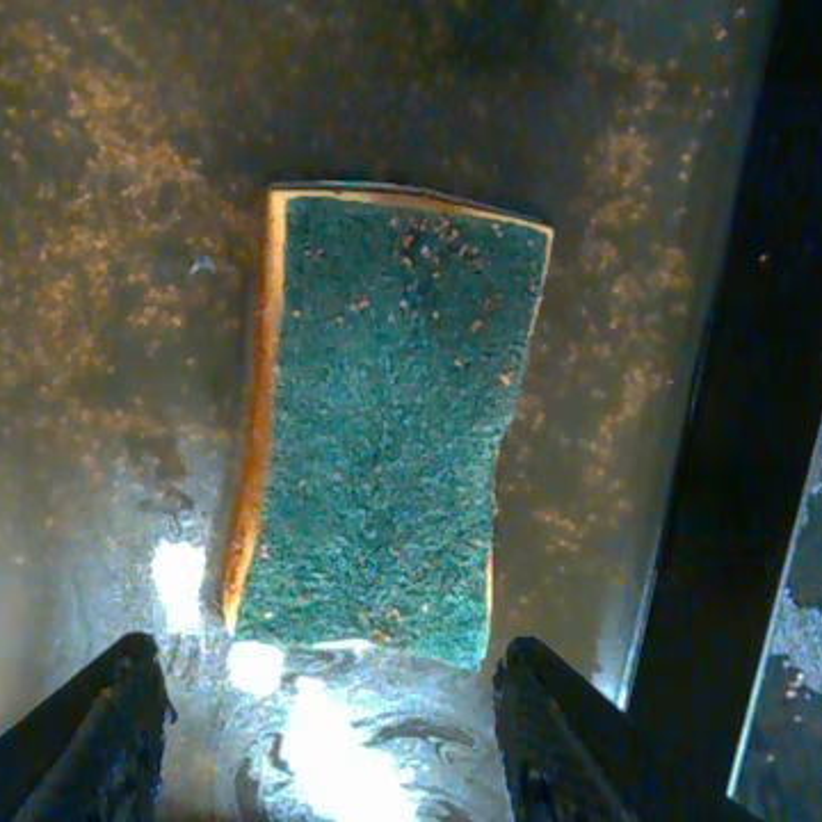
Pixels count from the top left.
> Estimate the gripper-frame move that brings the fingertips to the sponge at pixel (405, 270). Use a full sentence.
The end effector reaches the sponge with its fingertips after moving 1.4cm to the right, 3.7cm up and 6.0cm forward.
